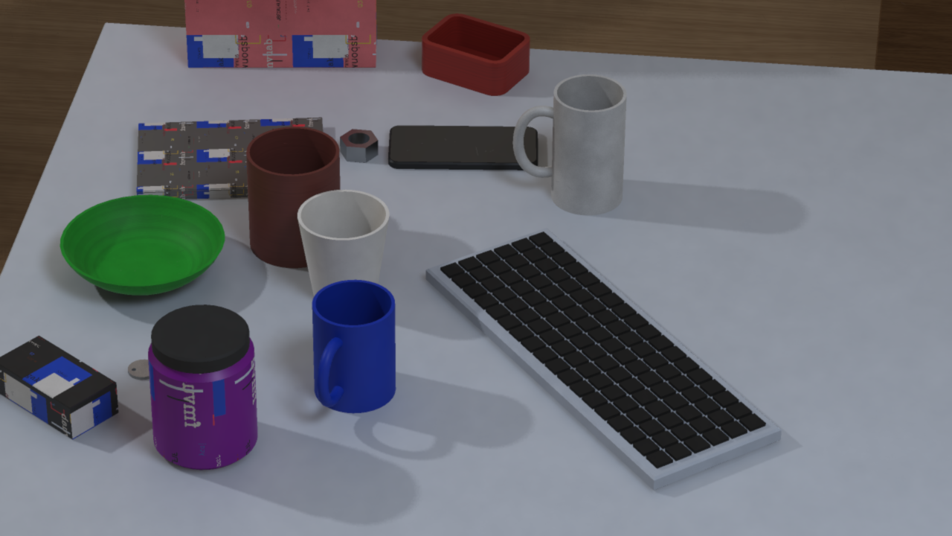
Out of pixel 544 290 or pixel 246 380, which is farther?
pixel 544 290

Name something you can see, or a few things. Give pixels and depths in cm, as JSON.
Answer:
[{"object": "mug", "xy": [285, 187], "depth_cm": 274.8}, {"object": "jar", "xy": [202, 387], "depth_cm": 249.8}]

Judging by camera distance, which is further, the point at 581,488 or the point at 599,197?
the point at 599,197

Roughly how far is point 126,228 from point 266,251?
13.6 centimetres

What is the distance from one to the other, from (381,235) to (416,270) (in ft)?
0.311

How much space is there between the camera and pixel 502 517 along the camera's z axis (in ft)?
8.219

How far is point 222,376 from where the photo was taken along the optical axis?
250.0 centimetres

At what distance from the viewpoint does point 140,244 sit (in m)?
2.820

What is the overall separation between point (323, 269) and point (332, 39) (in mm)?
422

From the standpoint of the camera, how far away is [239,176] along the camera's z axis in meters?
2.904

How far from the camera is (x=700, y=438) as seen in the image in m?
2.566

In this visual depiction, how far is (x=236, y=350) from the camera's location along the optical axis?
2.501 m

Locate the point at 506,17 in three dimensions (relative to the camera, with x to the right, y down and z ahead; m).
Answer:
(0.045, -0.366, 4.512)

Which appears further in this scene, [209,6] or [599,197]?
[209,6]

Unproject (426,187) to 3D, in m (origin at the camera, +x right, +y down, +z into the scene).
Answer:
(-0.047, -0.076, 2.911)

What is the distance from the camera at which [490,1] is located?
4550mm

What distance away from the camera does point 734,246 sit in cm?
283.2

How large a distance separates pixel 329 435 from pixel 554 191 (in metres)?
0.410
